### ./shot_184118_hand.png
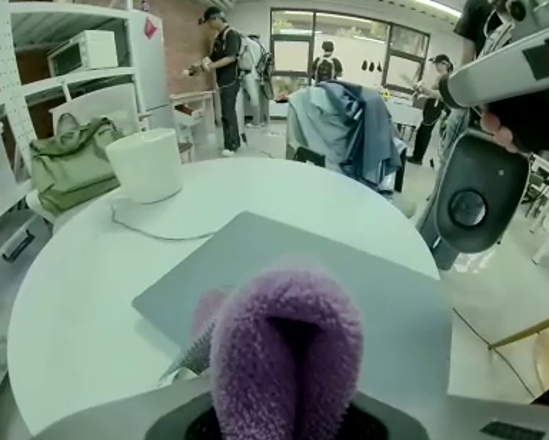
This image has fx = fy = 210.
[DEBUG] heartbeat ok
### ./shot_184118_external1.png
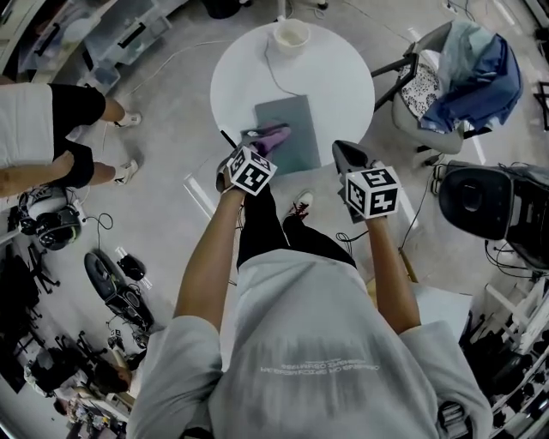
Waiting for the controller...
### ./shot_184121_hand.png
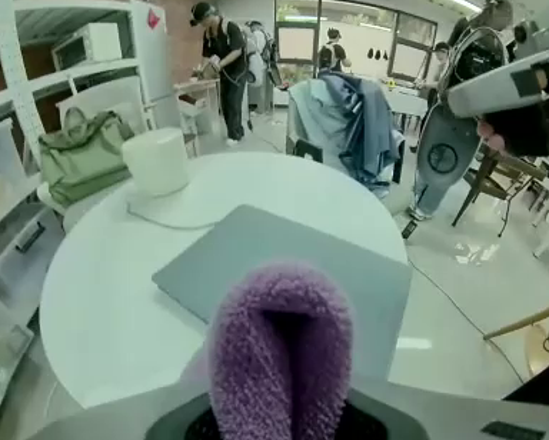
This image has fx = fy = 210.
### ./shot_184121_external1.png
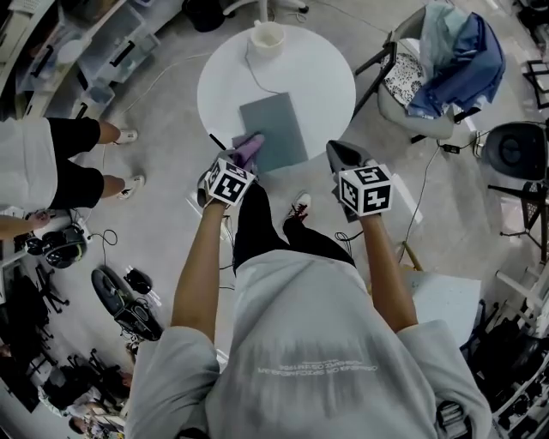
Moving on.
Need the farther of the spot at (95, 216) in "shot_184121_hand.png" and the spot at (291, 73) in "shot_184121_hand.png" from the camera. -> The spot at (291, 73) in "shot_184121_hand.png".
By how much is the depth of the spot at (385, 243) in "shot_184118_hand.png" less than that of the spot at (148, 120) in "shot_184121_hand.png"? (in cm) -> 137.4 cm.
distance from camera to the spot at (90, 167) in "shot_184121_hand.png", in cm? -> 83.5 cm.
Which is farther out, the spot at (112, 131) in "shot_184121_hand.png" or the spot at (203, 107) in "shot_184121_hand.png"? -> The spot at (203, 107) in "shot_184121_hand.png".
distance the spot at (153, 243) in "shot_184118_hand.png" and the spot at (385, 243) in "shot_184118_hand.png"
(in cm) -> 25.2 cm.
